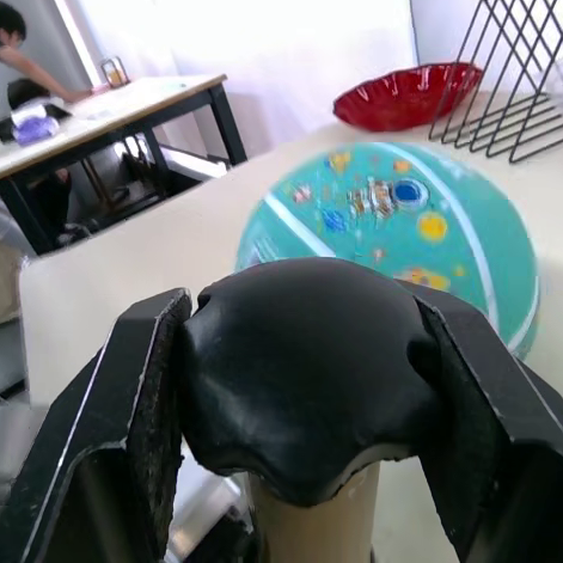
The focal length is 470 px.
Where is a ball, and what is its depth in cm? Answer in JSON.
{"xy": [403, 210], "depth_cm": 20.5}
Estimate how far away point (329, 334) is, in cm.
6.9
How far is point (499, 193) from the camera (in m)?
0.22
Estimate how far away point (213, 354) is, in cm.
7.1
